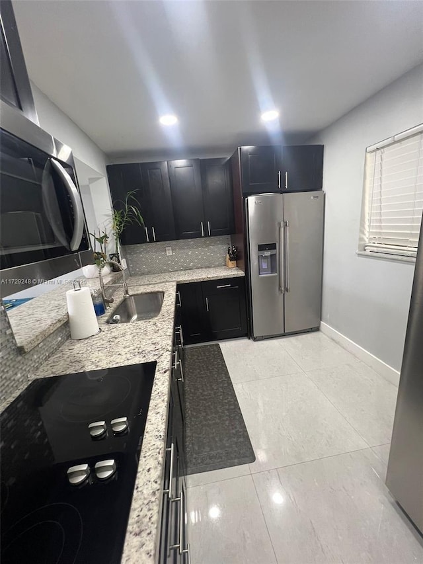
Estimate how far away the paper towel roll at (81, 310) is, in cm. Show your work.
Endpoints: (76, 288), (85, 338)
Actual size ≈ 29.3 cm
Size in the image = sqrt((85 - 76)^2 + (338 - 288)^2) = 51 px
Focal length ≈ 220 px
Distance from the camera = focal length * actual size / size in the image = 220 * 29.3 / 51 = 126.4 cm
